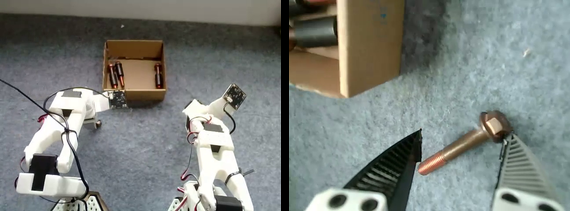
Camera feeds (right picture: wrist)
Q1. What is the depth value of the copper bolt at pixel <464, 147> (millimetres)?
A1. Estimated at 127 millimetres.

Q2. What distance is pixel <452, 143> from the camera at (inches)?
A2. 5.3 inches, roughly.

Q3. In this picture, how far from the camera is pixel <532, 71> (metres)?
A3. About 0.107 metres.

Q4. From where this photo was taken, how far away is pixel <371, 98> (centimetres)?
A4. The depth is 14.9 centimetres.

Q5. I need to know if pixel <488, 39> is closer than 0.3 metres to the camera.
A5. yes

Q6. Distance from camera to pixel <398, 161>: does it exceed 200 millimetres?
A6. no

